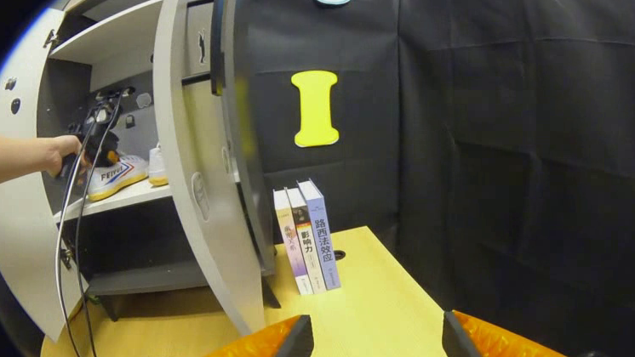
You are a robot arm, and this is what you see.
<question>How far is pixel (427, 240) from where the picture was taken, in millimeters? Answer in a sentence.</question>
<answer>The depth is 981 millimetres.</answer>
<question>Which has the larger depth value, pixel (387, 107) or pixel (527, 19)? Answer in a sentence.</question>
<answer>Pixel (387, 107) is deeper.</answer>
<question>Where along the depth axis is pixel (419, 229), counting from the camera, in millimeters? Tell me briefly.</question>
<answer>Estimated at 1020 millimetres.</answer>
